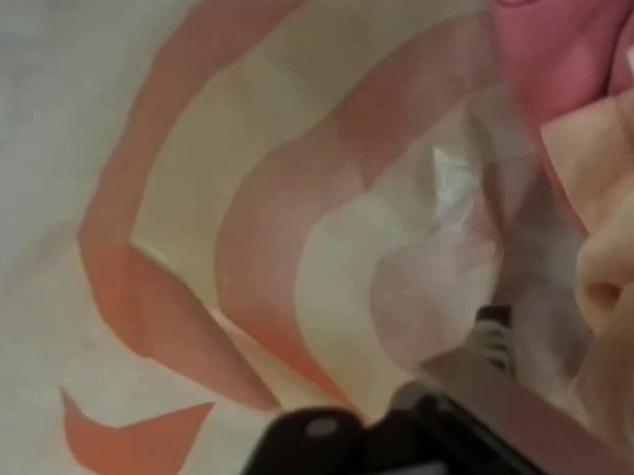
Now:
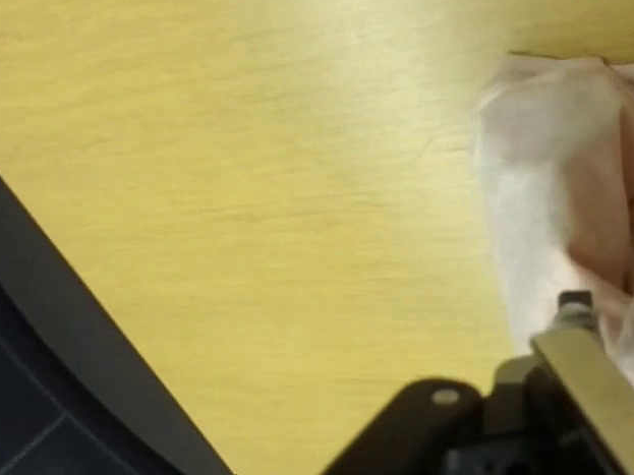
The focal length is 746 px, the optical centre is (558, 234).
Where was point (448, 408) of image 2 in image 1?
on the gripper
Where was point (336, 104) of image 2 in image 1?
out of view
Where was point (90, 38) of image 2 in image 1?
out of view
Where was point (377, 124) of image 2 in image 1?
out of view
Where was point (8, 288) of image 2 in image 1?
out of view
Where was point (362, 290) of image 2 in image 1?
out of view
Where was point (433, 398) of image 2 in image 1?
on the gripper
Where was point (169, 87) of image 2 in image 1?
out of view
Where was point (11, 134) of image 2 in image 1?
out of view
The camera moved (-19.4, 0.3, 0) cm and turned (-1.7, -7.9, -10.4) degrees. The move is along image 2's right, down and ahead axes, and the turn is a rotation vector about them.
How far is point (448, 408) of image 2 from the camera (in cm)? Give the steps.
In image 1: it moves with the camera, so can't triangulate
Depth by eye ~ 11.2 cm
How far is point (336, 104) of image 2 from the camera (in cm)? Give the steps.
In image 1: out of view, so can't triangulate
Depth by eye ~ 34.0 cm
